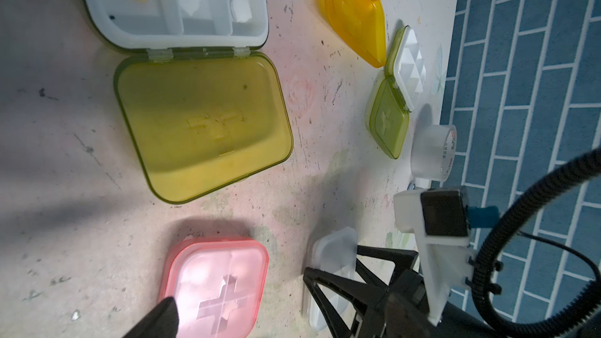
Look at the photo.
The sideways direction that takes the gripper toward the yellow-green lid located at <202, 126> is left.
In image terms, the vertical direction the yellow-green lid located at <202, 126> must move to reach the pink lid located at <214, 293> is down.
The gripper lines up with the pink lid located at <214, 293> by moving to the left.
